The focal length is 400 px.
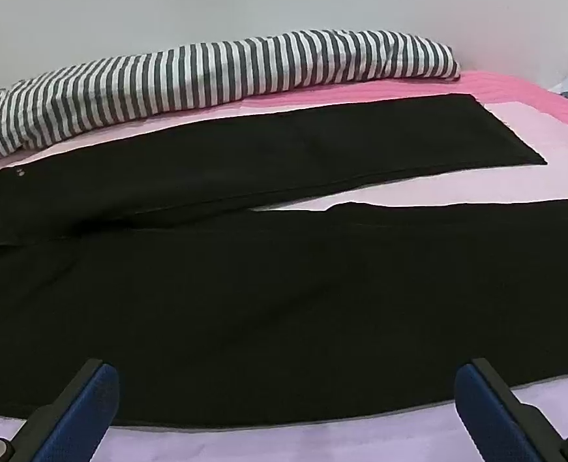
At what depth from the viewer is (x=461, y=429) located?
207 millimetres

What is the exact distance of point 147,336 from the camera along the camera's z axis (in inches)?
10.94

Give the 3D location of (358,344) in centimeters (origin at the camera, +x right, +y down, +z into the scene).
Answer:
(5.0, 7.6, 25.9)

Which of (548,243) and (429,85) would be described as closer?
(548,243)

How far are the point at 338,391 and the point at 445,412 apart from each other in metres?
0.070

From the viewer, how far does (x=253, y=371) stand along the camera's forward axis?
252 mm

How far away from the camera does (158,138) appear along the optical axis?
1.628 ft

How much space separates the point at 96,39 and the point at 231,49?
273 millimetres

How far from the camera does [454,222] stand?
1.119 feet

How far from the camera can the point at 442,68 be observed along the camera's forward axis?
574mm

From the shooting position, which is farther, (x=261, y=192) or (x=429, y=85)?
(x=429, y=85)

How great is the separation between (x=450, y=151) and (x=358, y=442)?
1.119 feet

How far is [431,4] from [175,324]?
681 millimetres

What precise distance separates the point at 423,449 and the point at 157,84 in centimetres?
53.1

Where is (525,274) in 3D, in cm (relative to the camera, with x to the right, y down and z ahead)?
(19.9, 3.4, 28.8)

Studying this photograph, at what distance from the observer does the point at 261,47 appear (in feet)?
1.787

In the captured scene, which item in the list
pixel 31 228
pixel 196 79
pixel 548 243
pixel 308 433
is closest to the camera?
pixel 308 433

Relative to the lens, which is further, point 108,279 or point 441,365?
point 108,279

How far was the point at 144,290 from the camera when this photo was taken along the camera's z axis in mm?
311

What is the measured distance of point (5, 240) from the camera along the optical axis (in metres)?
0.361

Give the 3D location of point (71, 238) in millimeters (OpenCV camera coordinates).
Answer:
(-212, 6, 364)

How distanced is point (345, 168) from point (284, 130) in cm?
11.0

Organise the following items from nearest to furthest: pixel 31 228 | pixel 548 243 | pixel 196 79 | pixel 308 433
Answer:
pixel 308 433 < pixel 548 243 < pixel 31 228 < pixel 196 79
